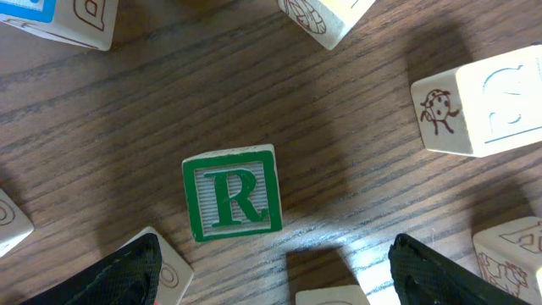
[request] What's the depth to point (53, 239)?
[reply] Roughly 12.1 cm.
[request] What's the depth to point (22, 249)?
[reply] Roughly 12.2 cm.
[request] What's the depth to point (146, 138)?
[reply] Roughly 11.8 cm.
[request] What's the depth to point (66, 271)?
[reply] Roughly 12.3 cm.
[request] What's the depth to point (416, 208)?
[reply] Roughly 12.0 cm.
